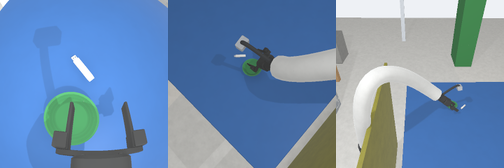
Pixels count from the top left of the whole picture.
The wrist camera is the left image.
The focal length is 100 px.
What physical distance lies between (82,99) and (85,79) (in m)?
0.033

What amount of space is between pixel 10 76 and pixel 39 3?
0.186 m

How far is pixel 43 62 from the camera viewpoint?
5.52 inches

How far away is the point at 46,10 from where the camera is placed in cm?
15.6

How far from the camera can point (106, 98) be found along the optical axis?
5.75 inches

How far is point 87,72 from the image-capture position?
140 millimetres

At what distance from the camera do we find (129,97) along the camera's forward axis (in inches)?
6.00

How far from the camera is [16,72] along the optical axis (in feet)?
0.430

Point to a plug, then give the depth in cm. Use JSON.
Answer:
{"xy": [82, 68], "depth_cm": 13.9}

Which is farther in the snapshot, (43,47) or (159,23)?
(159,23)

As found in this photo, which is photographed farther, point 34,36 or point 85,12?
point 85,12

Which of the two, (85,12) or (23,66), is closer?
(23,66)

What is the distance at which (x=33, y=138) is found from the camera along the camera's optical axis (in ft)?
0.396

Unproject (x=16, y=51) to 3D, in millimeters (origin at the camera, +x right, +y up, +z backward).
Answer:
(-121, 59, -136)

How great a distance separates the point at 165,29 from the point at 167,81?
8.40 inches

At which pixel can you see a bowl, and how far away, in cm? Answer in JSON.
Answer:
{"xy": [81, 118], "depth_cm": 13.3}

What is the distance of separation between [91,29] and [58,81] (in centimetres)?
11.5

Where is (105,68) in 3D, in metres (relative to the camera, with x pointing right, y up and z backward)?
(0.035, 0.025, -0.153)

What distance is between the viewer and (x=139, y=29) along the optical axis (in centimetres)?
18.3
